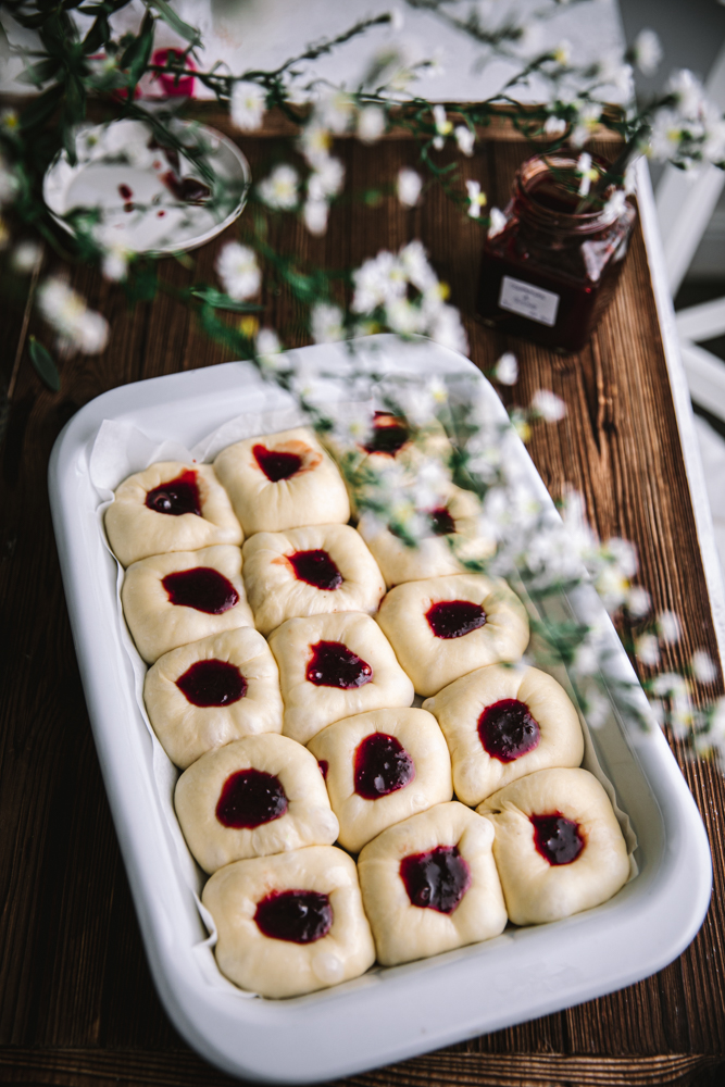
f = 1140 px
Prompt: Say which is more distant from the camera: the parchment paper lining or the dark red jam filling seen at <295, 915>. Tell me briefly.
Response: Farther: the parchment paper lining

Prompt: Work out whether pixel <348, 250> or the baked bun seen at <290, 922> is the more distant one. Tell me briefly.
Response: My answer is pixel <348, 250>.

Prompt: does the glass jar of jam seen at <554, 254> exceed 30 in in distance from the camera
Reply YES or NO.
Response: NO

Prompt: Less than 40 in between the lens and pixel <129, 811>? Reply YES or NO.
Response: YES

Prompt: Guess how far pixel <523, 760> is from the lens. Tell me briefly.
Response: The camera is 19.5 in from pixel <523, 760>.

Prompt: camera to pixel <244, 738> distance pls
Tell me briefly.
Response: Looks like 19.5 in.

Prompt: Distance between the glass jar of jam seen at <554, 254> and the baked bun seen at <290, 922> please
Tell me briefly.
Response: It's about 14.1 in.

